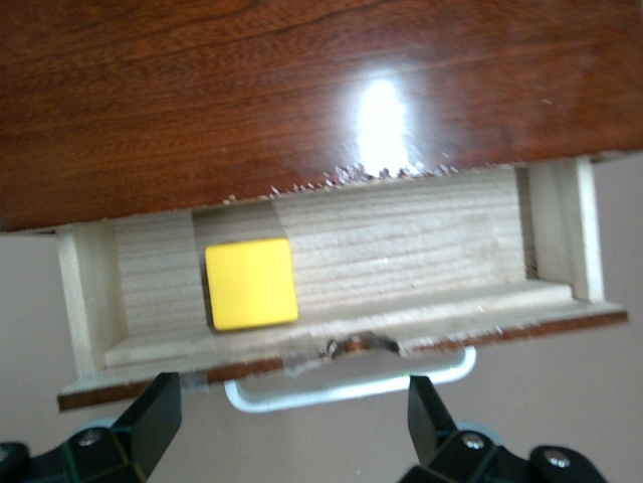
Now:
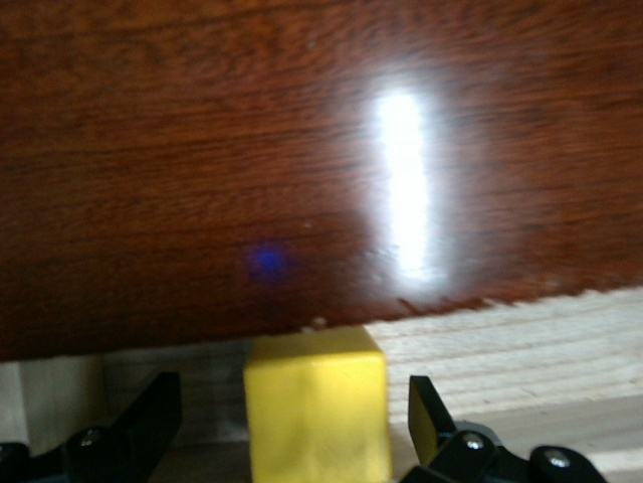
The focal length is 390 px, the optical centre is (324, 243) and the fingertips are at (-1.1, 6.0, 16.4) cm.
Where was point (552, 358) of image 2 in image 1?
[423, 261]
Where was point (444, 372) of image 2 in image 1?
[348, 273]
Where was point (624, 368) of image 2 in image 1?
[475, 267]
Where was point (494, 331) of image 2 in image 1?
[381, 244]
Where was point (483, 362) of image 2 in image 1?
[376, 265]
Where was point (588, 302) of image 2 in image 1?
[444, 220]
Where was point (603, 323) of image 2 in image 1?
[457, 235]
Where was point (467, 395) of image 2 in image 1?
[366, 289]
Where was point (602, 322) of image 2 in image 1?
[456, 235]
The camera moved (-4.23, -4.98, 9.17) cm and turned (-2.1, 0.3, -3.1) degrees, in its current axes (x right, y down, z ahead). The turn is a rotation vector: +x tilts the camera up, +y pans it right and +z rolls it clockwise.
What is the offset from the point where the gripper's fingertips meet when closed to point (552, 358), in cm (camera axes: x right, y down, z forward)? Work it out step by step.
In image 1: (423, 261)
Lens distortion: small
With the camera's turn undone = (423, 261) rotated by (2.1, -0.3, 3.1) degrees = (420, 252)
Parallax in x = 420 − 552 = -132 px
Pixels from centre = 420 − 324 = 96 px
Depth = (focal length × move right − pixels from centre × move ahead) ÷ parallax = (390 × (-4.23) − 96 × 9.17) ÷ (-132) = (-1649.7 − 880.32) ÷ (-132) = -2530.02 ÷ (-132) = 19.2 cm
Right of the camera ≈ 11.4 cm
Down from the camera ≈ 5.8 cm
Offset = (right, down, depth) − fingertips = (11.4, 5.8, 19.2) − (-1.1, 6.0, 16.4) = (12.5, -0.2, 2.8) cm
Would closing now pinch that exact spot? no
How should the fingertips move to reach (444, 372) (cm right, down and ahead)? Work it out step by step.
In image 1: (348, 273)
Lens distortion: small
With the camera's turn undone = (348, 273) rotated by (2.1, -0.3, 3.1) degrees = (345, 260)
Parallax in y = 260 − 372 = -112 px
Pixels from centre = 260 − 243 = 17 px
Depth = (focal length × move down − pixels from centre × move ahead) ÷ parallax = (390 × (-4.98) − 17 × 9.17) ÷ (-112) = (-1942.2 − 155.89) ÷ (-112) = -2098.09 ÷ (-112) = 18.7 cm
Right of the camera = (x − centre x) × depth ÷ focal length = (444 − 324) × 18.7 ÷ 390 = 5.8 cm
Down from the camera = (y − centre y) × depth ÷ focal length = (372 − 243) × 18.7 ÷ 390 = 6.2 cm
Offset = (right, down, depth) − fingertips = (5.8, 6.2, 18.7) − (-1.1, 6.0, 16.4) = (6.9, 0.2, 2.3) cm
Would closing now pinch that exact spot? no
